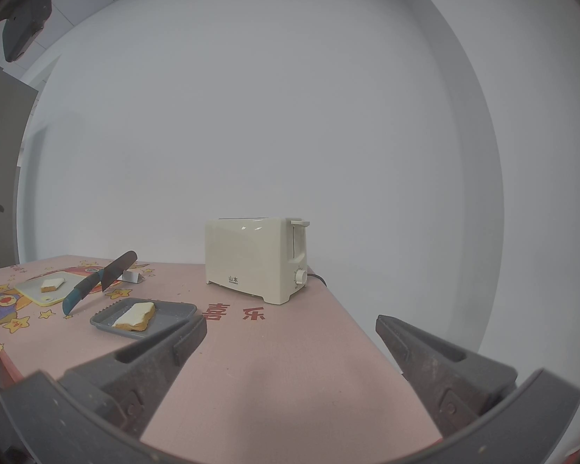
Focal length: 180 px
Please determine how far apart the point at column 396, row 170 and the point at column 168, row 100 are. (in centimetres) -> 100.4 cm
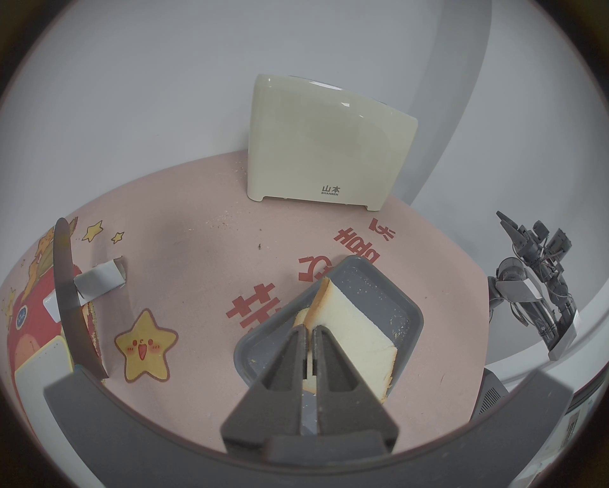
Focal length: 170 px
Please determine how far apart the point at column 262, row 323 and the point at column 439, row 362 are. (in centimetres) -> 18.5 cm
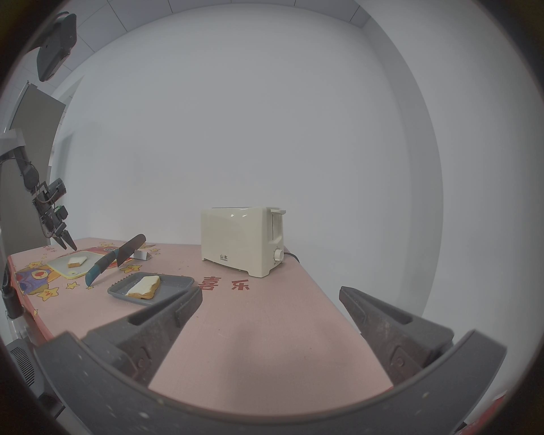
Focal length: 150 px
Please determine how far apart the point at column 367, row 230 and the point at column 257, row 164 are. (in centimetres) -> 65.4 cm
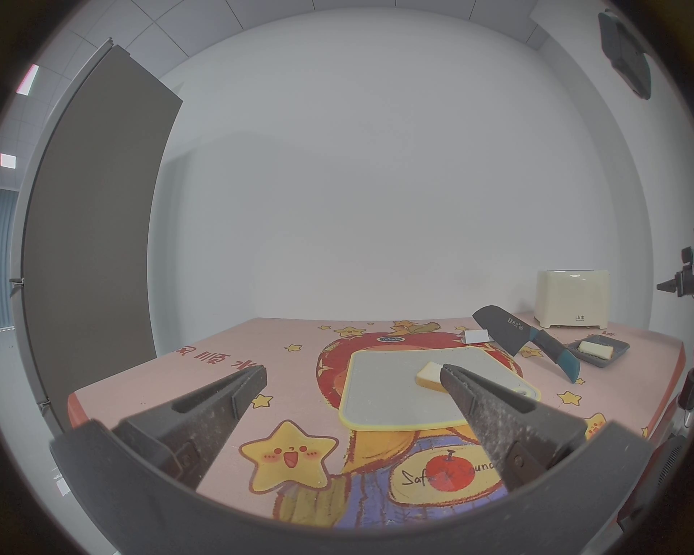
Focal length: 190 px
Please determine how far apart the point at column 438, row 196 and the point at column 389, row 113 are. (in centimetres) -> 38.8 cm
